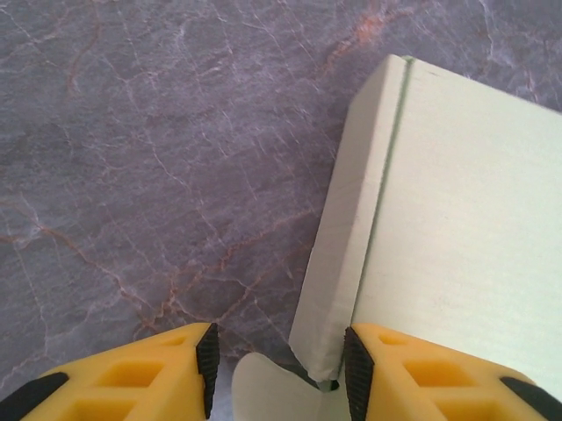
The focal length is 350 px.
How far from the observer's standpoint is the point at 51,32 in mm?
127

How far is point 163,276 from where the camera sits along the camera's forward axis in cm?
12.6

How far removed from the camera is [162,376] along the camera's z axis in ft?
0.21

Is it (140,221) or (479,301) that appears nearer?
(479,301)

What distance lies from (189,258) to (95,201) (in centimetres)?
3.9

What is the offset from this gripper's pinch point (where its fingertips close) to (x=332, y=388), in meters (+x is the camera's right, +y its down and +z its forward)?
(0.016, 0.020, 0.012)

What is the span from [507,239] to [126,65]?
0.15 meters

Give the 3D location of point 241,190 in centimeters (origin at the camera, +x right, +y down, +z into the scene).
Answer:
(-1.4, -0.8, 13.4)

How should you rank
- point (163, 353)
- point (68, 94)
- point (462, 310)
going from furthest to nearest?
1. point (68, 94)
2. point (462, 310)
3. point (163, 353)

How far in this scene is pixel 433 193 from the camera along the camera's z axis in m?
0.10

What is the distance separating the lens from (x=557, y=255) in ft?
0.36

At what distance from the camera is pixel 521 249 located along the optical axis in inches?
4.23

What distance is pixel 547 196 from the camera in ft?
0.36

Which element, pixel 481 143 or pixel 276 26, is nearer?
pixel 481 143

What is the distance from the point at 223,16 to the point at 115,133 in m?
0.07

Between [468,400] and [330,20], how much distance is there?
0.482 ft

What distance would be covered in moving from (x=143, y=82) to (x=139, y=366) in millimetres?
104

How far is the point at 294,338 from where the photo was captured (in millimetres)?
124

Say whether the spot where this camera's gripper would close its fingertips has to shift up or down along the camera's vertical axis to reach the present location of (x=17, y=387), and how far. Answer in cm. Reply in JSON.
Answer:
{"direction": "down", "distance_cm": 2.4}

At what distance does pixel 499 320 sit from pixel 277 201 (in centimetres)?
8.4

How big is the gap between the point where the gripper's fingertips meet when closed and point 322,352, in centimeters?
1.4

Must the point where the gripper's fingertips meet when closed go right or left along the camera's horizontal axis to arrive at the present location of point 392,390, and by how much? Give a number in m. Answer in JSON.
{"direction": "right", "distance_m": 0.019}

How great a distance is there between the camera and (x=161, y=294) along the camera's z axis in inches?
4.92

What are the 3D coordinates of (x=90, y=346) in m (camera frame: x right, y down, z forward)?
(-0.065, 0.047, 0.119)

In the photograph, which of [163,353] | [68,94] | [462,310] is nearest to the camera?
[163,353]

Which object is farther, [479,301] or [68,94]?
[68,94]

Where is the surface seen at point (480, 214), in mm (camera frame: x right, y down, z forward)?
(63, 1, 106)
